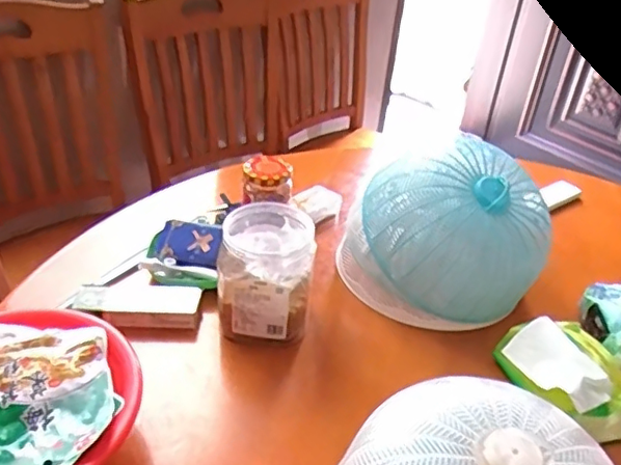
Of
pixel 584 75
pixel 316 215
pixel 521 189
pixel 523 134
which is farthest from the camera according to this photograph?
pixel 523 134

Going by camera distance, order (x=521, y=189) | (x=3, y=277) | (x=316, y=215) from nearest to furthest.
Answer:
(x=521, y=189) < (x=316, y=215) < (x=3, y=277)

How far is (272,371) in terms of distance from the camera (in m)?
0.688

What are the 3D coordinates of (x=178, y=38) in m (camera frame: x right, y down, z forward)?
(-0.320, -0.468, 1.485)

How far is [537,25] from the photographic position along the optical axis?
8.381ft

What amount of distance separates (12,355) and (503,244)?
52.2 centimetres

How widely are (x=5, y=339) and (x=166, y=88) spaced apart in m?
1.099

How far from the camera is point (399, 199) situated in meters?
0.728

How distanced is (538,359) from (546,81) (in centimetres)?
220.3

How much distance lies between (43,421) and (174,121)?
121.0 cm

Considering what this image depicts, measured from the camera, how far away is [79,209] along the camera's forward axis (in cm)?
145.1

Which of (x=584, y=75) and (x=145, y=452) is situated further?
(x=584, y=75)

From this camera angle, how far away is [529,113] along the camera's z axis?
2.680 metres

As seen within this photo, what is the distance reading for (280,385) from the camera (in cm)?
67.5

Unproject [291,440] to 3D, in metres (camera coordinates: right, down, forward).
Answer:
(-0.019, 0.208, 0.616)

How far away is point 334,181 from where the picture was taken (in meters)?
1.049

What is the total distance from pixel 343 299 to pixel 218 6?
3.322 ft

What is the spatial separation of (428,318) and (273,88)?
3.584ft

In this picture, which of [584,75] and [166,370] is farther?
[584,75]

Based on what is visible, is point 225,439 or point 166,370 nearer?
point 225,439

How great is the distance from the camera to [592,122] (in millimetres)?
2513

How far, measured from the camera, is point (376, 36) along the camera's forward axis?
6.391 feet

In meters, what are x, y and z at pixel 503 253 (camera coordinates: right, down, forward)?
(0.219, 0.024, 0.699)
